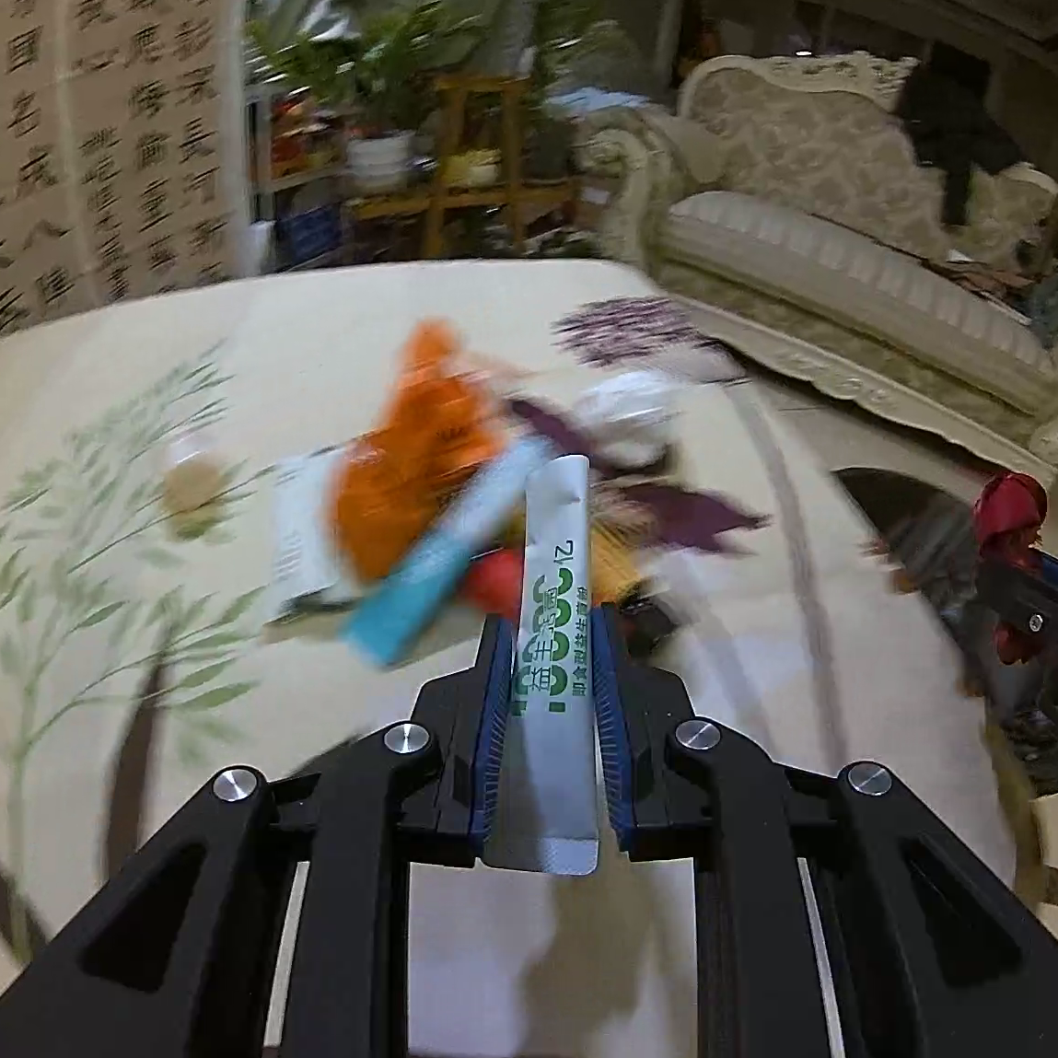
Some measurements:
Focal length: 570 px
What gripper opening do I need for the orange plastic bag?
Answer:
Around 1.5 inches, I'd say.
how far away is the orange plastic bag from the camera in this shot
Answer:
Approximately 7.5 inches.
